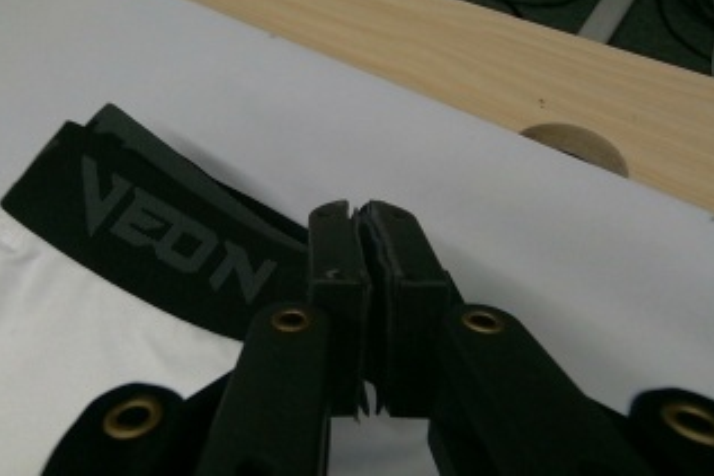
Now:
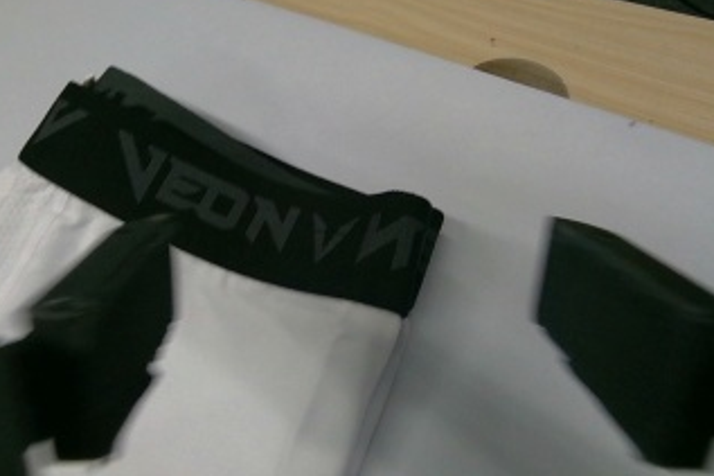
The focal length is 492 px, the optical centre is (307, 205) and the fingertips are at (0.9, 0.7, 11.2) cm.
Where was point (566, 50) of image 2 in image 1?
[623, 119]
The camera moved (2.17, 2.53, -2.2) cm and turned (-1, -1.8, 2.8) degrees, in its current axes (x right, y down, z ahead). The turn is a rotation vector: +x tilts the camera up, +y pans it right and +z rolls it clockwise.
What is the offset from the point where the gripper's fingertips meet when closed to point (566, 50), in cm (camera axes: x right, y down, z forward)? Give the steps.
Match in image 1: (623, 119)
Lens distortion: small
With the camera's turn undone = (623, 119) rotated by (1, 1.8, -2.8) degrees = (642, 92)
Disparity in x = 642 − 566 = 76 px
Pixels from centre = 642 − 307 = 335 px
Depth = (focal length × move right − pixels from centre × move ahead) ÷ disparity = (492 × 2.17 − 335 × (-2.2)) ÷ 76 = (1067.64 − (-737)) ÷ 76 = 1804.64 ÷ 76 = 23.7 cm
Right of the camera = (x − centre x) × depth ÷ focal length = (566 − 307) × 23.7 ÷ 492 = 12.5 cm
Down from the camera = (y − centre y) × depth ÷ focal length = (50 − 205) × 23.7 ÷ 492 = -7.5 cm
From the fingertips = (right, down, depth) − fingertips = (12.5, -7.5, 23.7) − (0.9, 0.7, 11.2) = (11.6, -8.2, 12.5) cm
Between the fingers? no
